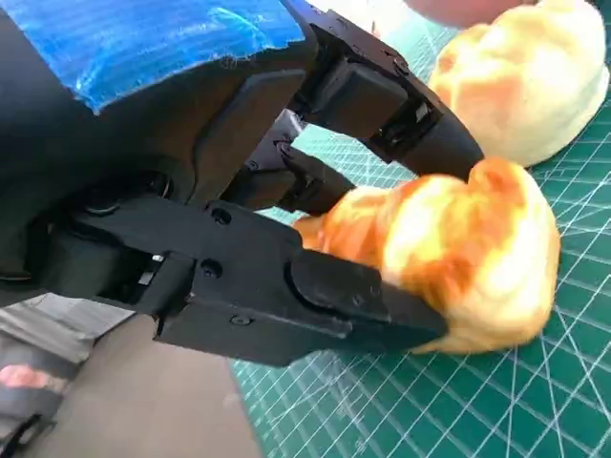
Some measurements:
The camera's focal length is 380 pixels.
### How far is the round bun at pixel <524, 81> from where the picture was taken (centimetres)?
13.6 cm.

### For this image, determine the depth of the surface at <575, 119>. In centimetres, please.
14.5 cm.

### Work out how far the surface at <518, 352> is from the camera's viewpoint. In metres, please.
0.119 m.

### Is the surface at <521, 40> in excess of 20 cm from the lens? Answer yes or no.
No.

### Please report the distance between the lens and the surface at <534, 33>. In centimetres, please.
13.5 cm.

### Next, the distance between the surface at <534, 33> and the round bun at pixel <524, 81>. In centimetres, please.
1.7 cm.

